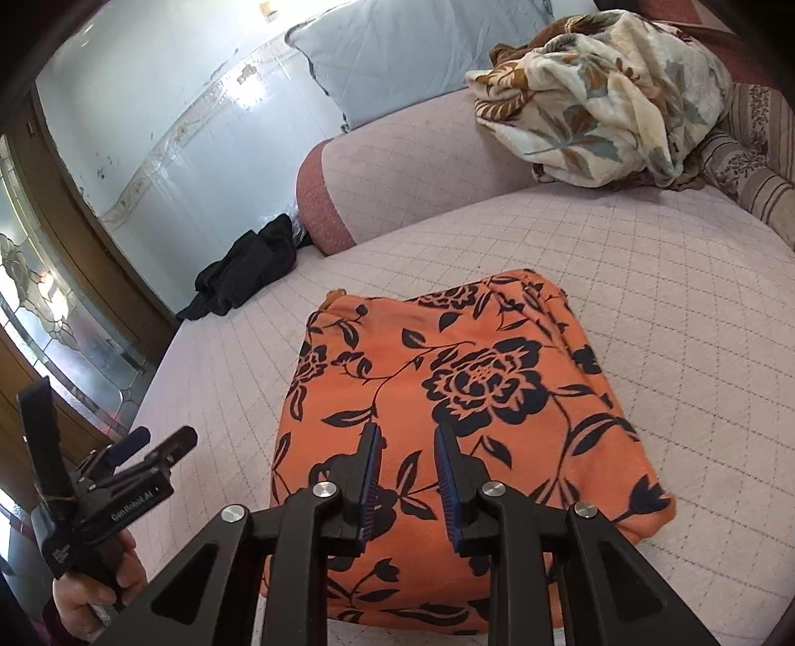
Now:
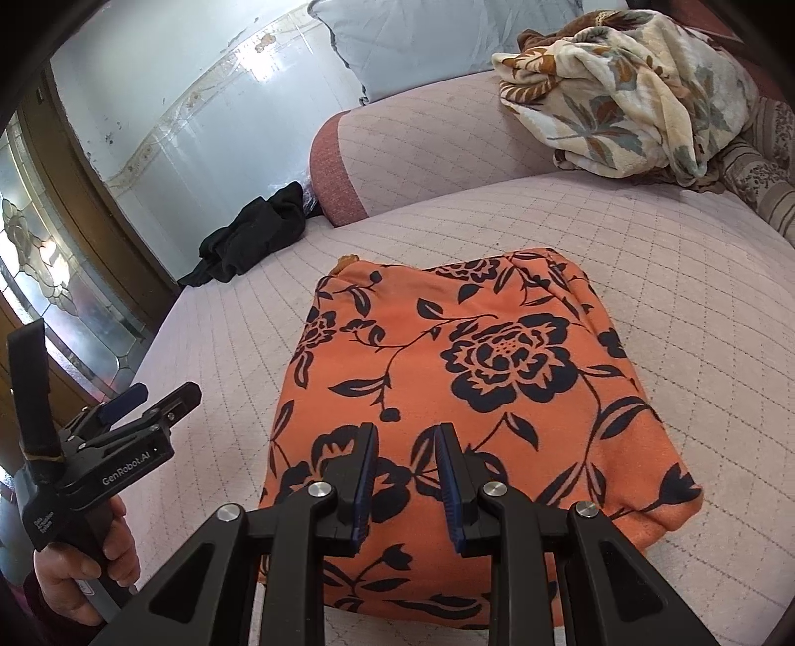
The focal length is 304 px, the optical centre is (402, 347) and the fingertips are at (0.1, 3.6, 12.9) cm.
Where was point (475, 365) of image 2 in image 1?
[454, 392]
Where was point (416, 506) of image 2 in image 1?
[402, 524]
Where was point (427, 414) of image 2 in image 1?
[410, 441]
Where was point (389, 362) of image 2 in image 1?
[375, 392]
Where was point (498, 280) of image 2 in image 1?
[476, 305]
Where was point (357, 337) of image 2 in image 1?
[346, 370]
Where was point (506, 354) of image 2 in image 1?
[481, 380]
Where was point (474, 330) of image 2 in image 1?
[453, 358]
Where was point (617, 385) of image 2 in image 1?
[587, 404]
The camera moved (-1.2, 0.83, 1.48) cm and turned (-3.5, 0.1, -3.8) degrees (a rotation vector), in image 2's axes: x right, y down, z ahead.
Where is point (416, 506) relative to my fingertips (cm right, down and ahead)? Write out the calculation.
Same point in image 1: (402, 524)
Lens distortion: too large to triangulate
Estimated depth ≈ 12.0 cm
Right of the camera ≈ 0.6 cm
Down from the camera ≈ 7.0 cm
Offset = (right, down, depth) − fingertips = (0.6, 7.0, 12.0) − (0.1, 3.6, 12.9) = (0.5, 3.4, -0.9) cm
Is that point where the fingertips would close? no
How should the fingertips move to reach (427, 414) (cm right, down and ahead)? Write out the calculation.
Same point in image 1: (410, 441)
Lens distortion: small
With the camera's turn undone = (410, 441) rotated by (3.5, -0.1, 3.8) degrees = (404, 421)
Disparity in x = 404 − 427 = -23 px
Pixels from centre = 404 − 402 = 2 px
Depth = (focal length × move right − pixels from centre × move ahead) ÷ disparity = (304 × (-1.2) − 2 × 1.48) ÷ (-23) = (-364.8 − 2.96) ÷ (-23) = -367.76 ÷ (-23) = 16.0 cm
Right of the camera = (x − centre x) × depth ÷ focal length = (427 − 402) × 16.0 ÷ 304 = 1.3 cm
Down from the camera = (y − centre y) × depth ÷ focal length = (414 − 347) × 16.0 ÷ 304 = 3.5 cm
Offset = (right, down, depth) − fingertips = (1.3, 3.5, 16.0) − (0.1, 3.6, 12.9) = (1.2, -0.1, 3.1) cm
Is that point where the fingertips would close? no
